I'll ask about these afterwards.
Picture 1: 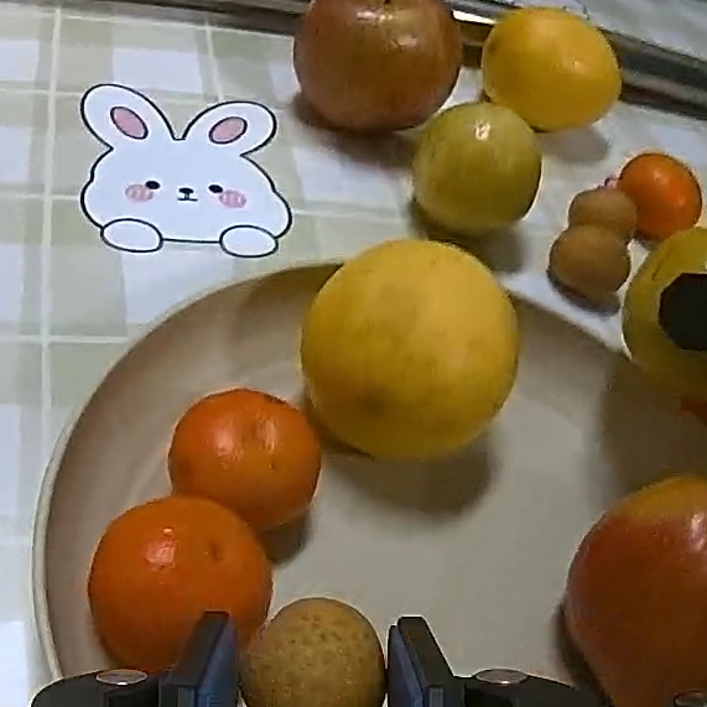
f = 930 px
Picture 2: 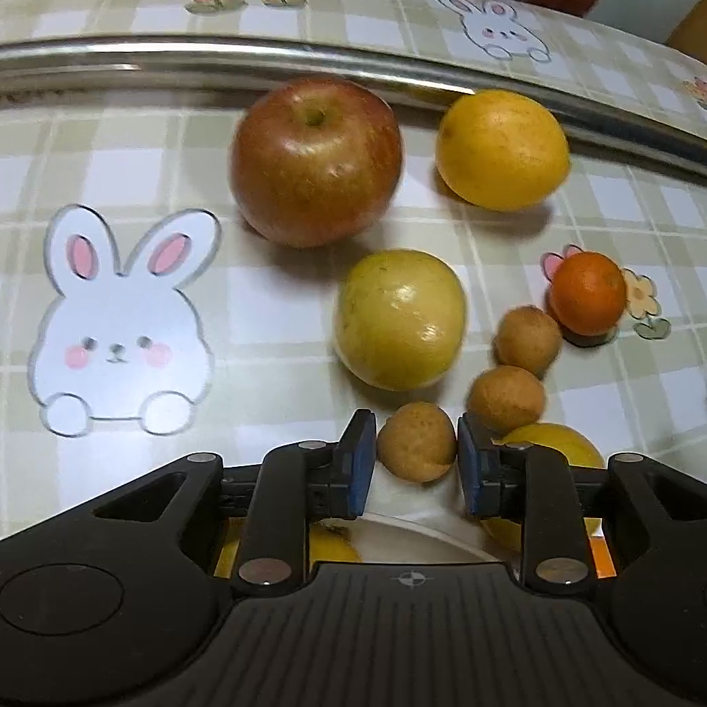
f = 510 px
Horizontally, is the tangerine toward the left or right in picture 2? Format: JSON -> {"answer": "right"}
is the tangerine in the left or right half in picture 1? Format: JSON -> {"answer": "left"}
